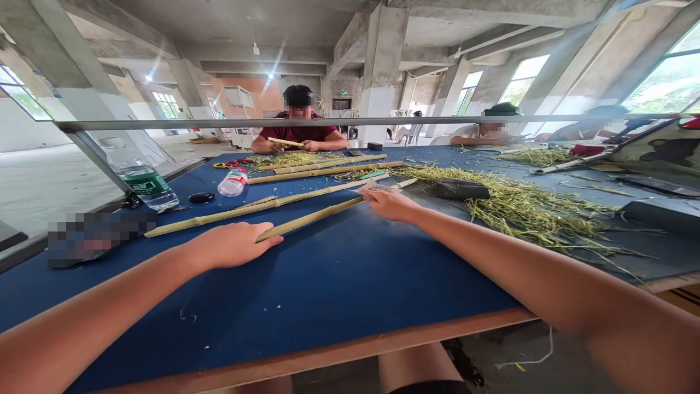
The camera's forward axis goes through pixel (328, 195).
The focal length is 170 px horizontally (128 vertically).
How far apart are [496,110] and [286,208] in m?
1.919

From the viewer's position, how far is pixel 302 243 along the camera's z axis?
32.6cm

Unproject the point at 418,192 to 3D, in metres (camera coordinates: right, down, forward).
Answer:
(0.280, -0.014, 0.534)

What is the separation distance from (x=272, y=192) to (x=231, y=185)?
120 millimetres

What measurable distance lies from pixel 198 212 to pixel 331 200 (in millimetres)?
354

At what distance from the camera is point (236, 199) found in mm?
511

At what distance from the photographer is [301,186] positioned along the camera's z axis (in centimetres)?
58.7

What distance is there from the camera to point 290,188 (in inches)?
22.41

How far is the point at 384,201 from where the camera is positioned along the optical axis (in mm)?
368

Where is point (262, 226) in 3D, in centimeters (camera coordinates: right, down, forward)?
(-12.0, 7.5, 31.2)

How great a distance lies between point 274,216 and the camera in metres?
0.422

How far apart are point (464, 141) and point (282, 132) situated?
1376 millimetres

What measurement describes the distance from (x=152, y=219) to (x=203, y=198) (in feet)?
0.403

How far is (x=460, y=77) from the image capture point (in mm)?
5398

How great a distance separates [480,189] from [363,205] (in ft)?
1.130

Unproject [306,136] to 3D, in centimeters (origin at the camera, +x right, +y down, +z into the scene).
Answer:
(-16.3, -56.4, 123.8)

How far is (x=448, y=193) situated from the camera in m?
0.493

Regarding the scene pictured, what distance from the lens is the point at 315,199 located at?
0.490 metres
